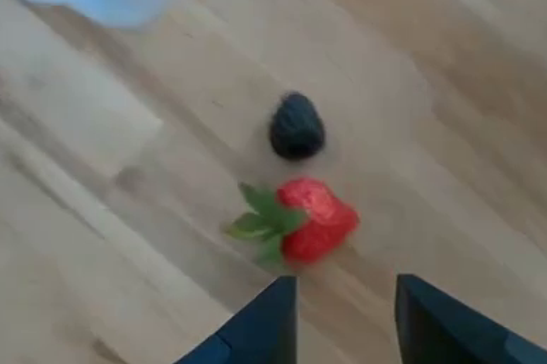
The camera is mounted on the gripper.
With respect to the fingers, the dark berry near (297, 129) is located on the left.
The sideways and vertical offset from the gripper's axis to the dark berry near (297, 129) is 1.5 centimeters to the left and 2.5 centimeters up.
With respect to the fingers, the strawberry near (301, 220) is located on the left.
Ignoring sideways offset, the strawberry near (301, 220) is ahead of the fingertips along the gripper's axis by 6.8 centimeters.
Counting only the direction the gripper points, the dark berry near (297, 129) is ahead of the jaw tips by 8.3 centimeters.
